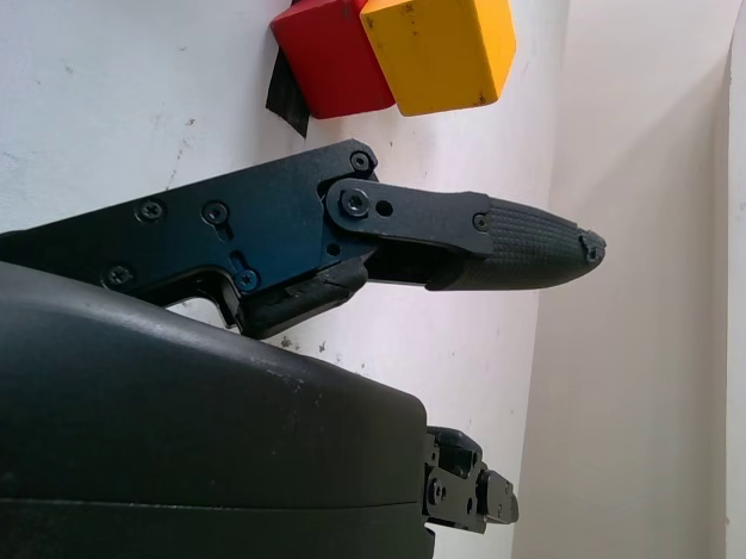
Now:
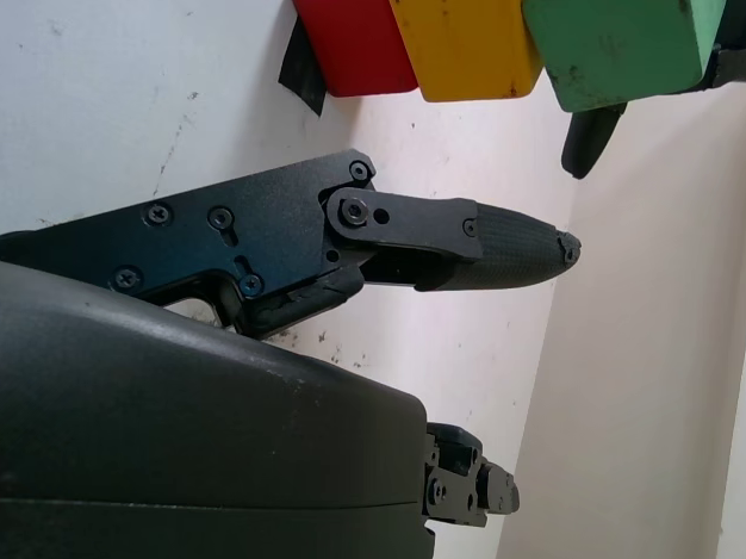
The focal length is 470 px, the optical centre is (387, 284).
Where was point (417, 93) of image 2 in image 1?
[395, 109]
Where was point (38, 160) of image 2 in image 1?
[56, 184]
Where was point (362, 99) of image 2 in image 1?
[343, 120]
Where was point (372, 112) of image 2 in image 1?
[352, 132]
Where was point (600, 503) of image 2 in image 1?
[606, 504]
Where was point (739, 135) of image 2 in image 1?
[697, 137]
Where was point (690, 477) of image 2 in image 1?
[691, 468]
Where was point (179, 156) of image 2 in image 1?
[180, 178]
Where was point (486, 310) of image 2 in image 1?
[476, 319]
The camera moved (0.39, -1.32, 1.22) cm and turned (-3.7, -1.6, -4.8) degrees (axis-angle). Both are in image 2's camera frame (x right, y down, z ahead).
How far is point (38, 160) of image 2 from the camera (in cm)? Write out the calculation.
Match in image 1: (56, 184)
Lens distortion: small
Corrected for the turn = (56, 184) rotated by (3.7, 1.6, 4.8) degrees = (80, 127)
Parallax in x = 80 - 38 = 42 px
Pixels from centre = 80 - 387 = -307 px
Depth = (focal length * move right - pixels from centre * move ahead) / parallax = (470 * 0.39 - (-307) * 1.22) / 42 = (183.3 - (-374.54)) / 42 = 557.84 / 42 = 13.3 cm
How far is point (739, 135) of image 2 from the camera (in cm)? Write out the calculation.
Match in image 1: (697, 137)
Lens distortion: small
Corrected for the turn = (697, 137) rotated by (3.7, 1.6, 4.8) degrees = (736, 128)
Parallax in y = 128 - 135 = -7 px, too small to triangulate
Estimated depth ~ 69.0 cm
